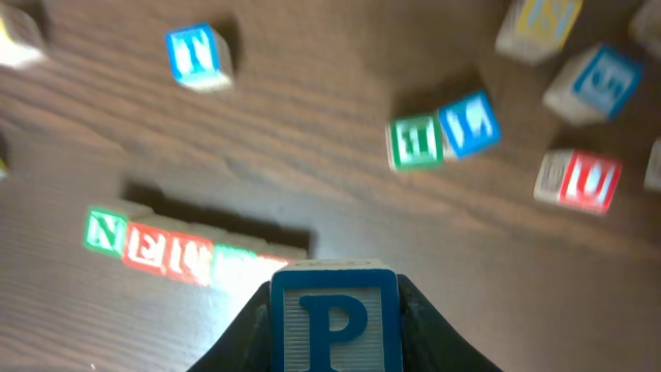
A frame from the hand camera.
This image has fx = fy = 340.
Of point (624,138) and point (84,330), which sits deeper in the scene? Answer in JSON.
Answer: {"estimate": "point (84,330)"}
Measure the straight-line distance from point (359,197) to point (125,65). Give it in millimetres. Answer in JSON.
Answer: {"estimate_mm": 199}
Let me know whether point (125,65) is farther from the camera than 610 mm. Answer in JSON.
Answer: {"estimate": false}
